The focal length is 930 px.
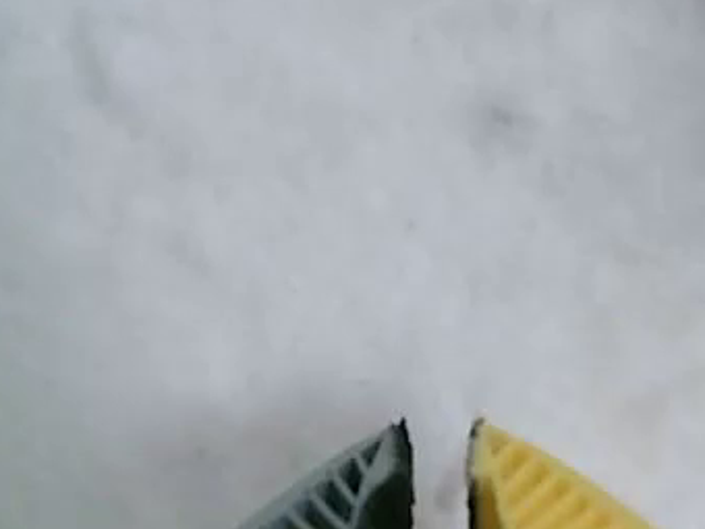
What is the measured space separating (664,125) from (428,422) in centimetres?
6.4

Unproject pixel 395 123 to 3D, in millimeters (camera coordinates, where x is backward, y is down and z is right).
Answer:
(-163, -24, 7)

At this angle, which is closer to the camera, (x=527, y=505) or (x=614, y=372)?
(x=527, y=505)

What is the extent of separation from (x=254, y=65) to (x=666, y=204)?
0.249 ft

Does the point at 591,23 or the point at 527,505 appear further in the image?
the point at 591,23

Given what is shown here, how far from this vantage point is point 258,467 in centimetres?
15.4

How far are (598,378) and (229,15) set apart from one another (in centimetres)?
9.1

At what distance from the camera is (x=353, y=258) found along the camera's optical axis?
0.525 ft

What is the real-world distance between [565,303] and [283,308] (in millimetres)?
47

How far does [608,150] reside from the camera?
0.510ft

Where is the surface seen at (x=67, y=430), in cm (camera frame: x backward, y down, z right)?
(-16.2, 2.7, -4.7)

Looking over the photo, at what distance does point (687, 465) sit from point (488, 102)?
0.069m

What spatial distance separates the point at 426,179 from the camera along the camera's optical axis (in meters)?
0.160

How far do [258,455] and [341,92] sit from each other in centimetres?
6.4

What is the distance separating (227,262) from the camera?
6.39 inches

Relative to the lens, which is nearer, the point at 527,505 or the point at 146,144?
the point at 527,505

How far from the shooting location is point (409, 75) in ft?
0.538

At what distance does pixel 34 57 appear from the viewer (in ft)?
0.582

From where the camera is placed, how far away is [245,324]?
160 mm

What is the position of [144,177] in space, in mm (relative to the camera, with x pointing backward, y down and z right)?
(-168, -15, -36)

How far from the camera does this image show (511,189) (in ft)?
0.517
